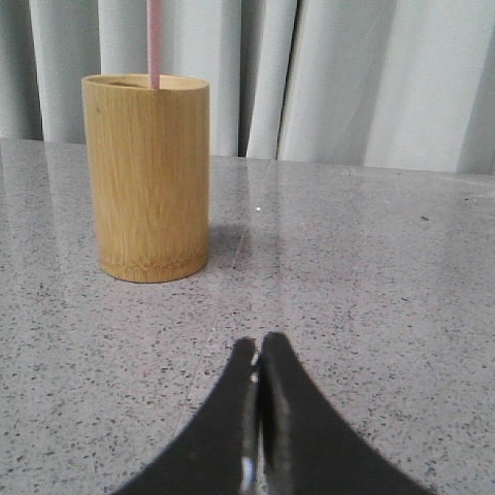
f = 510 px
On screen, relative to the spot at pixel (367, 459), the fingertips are higher.
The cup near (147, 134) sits 9 inches from the gripper's fingertips.
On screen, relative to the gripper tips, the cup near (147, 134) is higher.
